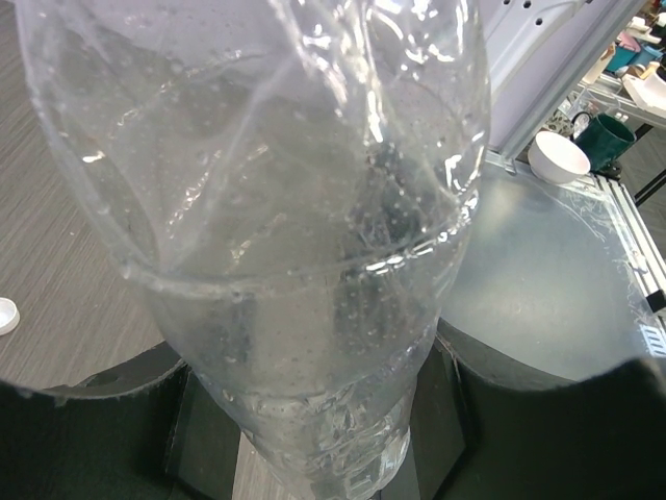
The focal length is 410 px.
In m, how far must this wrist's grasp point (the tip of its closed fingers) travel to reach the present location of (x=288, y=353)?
0.091

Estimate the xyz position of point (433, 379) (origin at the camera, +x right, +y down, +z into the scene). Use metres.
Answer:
(0.023, 0.030, 0.096)

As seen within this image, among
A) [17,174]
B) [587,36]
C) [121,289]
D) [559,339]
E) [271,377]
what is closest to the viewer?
[271,377]

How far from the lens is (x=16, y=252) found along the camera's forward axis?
392 millimetres

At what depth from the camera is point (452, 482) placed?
8.3cm

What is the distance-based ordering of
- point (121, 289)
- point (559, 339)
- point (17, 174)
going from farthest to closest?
point (559, 339)
point (17, 174)
point (121, 289)

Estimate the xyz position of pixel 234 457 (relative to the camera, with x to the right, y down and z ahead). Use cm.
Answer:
(-2.9, 6.0, 11.9)

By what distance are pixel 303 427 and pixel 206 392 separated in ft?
0.119

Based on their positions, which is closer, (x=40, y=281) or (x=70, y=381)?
(x=70, y=381)

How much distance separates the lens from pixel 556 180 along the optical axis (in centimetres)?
76.4

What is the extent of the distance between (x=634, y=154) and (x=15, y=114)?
3.069m

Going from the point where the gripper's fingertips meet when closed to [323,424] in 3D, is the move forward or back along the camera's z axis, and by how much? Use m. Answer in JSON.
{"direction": "back", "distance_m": 0.086}

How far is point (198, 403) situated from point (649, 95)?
4.951 feet

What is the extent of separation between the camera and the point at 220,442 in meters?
0.102

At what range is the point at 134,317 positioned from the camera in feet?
1.279

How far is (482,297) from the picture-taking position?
54.4 centimetres

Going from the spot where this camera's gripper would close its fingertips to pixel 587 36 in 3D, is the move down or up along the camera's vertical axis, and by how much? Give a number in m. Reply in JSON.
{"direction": "up", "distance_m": 0.341}

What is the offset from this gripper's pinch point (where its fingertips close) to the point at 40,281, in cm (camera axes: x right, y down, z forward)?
(-27.5, 1.0, 23.3)

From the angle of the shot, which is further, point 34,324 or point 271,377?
point 34,324

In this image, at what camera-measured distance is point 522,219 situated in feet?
2.232

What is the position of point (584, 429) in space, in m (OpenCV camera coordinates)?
(0.028, 0.020, 0.045)

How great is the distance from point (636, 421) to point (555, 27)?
412mm

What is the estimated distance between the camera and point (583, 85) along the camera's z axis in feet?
3.633

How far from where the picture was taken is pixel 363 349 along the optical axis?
0.060 m

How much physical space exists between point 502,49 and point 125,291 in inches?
16.64

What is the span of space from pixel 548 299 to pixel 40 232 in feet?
2.087
